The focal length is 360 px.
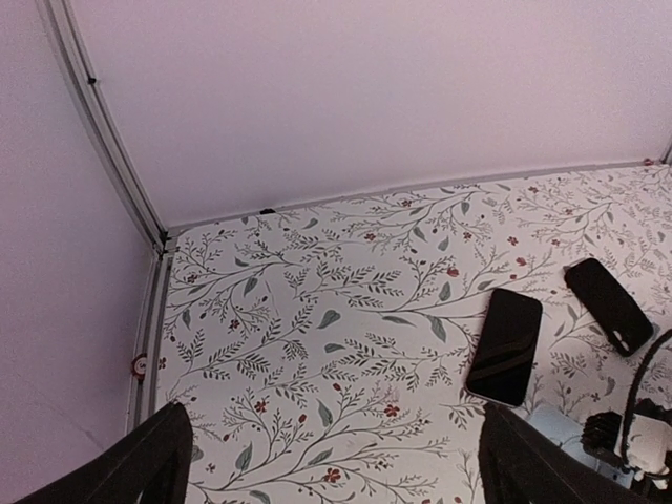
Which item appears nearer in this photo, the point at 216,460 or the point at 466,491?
the point at 466,491

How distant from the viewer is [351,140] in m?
0.518

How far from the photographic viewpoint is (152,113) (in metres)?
0.429

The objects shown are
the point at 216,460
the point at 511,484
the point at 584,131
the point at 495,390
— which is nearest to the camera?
the point at 511,484

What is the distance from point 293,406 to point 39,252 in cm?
31.8

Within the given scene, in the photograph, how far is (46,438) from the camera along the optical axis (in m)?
0.232

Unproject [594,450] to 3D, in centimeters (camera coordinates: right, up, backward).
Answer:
(19.5, -15.1, -18.6)

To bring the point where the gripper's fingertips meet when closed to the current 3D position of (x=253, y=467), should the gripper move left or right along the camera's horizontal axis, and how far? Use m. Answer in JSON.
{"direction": "left", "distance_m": 0.080}

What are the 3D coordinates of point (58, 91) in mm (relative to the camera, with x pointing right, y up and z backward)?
(-342, 193, -327)

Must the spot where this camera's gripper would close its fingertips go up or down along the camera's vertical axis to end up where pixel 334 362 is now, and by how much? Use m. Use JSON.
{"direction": "down", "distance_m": 0.076}

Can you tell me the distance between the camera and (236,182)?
537 mm

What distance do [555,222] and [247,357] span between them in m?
0.498

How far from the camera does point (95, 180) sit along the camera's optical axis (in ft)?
1.361

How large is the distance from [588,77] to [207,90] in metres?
0.624

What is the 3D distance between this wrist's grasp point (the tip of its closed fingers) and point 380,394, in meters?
0.285

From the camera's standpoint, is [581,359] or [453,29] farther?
[453,29]

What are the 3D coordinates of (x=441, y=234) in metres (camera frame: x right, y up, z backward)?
(0.157, 0.018, -0.500)

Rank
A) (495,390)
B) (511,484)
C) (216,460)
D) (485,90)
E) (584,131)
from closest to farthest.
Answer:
(511,484), (216,460), (495,390), (485,90), (584,131)

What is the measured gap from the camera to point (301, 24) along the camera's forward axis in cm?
38.4

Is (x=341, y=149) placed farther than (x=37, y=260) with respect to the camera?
Yes

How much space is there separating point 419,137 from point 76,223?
50.2 centimetres

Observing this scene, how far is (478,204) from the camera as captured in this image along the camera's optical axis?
53.7 centimetres

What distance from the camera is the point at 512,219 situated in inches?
20.05

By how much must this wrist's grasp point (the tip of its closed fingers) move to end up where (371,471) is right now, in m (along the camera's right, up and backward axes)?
(0.037, -0.166, -0.205)

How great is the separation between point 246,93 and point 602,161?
71.6 centimetres

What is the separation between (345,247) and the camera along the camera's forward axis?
497 mm

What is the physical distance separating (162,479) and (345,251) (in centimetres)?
42.6
